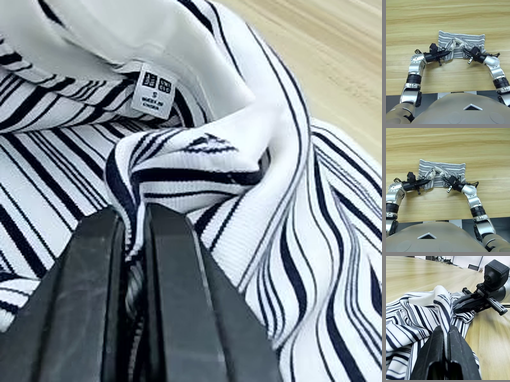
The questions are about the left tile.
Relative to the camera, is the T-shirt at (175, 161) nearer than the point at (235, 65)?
Yes
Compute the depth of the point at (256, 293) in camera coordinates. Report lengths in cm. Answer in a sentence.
The distance between the lens and the point at (256, 293) is 10.5 centimeters.
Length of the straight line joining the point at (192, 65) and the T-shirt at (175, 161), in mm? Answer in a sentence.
The T-shirt at (175, 161) lies at a distance from the point at (192, 65) of about 42 millimeters.
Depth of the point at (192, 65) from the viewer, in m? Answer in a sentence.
The depth of the point at (192, 65) is 0.128 meters.
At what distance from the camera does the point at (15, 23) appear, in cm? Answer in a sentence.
The point at (15, 23) has a depth from the camera of 10.5 centimeters.
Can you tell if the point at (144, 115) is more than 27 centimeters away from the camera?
No
